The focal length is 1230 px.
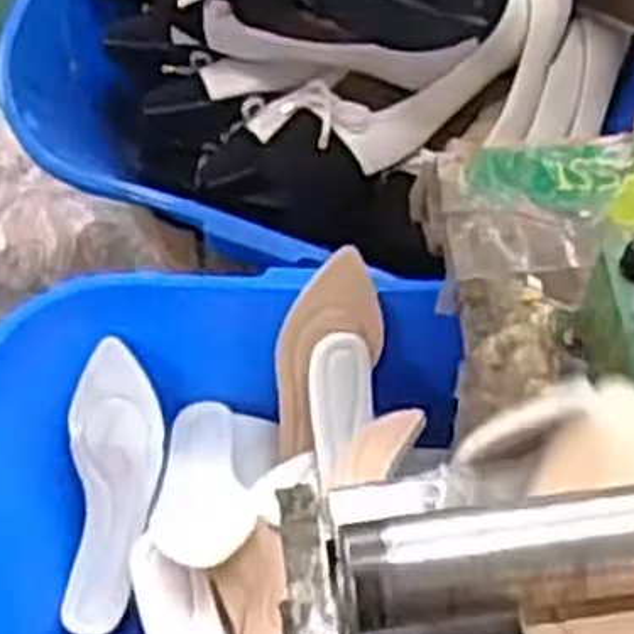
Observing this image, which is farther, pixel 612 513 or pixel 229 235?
pixel 229 235

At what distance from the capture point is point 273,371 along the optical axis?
0.966 m

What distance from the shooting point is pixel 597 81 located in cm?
104.5

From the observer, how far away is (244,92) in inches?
40.51

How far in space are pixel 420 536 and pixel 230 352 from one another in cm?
57.8

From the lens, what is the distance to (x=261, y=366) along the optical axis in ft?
3.191

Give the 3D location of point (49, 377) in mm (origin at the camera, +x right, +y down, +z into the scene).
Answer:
(-202, 47, 931)

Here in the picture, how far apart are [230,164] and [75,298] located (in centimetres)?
18.5

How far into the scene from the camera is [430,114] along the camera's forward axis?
0.959 meters

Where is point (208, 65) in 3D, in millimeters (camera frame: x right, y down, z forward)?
(-89, -206, 1027)

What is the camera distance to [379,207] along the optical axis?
101.9 cm

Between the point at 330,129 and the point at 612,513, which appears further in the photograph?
the point at 330,129

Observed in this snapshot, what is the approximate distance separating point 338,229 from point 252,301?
11.3 centimetres

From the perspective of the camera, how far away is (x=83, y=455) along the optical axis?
0.950m

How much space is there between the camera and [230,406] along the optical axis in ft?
3.208

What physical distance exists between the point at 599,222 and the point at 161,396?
0.376 metres

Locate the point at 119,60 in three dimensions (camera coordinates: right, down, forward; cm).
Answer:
(-17.2, -22.2, 108.6)

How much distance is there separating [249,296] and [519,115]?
10.23 inches

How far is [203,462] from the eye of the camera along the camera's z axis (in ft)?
3.078

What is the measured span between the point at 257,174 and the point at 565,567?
2.139ft
